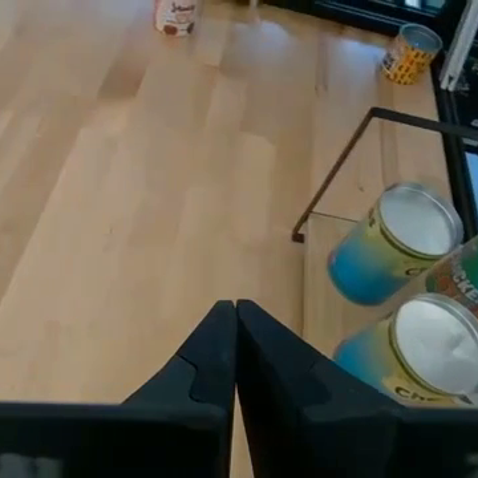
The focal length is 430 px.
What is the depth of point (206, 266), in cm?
44.5
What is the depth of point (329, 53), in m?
0.665
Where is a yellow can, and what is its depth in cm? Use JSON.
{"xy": [416, 45], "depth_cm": 61.7}
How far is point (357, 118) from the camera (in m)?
0.598
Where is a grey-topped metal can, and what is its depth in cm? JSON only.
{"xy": [409, 231], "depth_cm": 32.4}
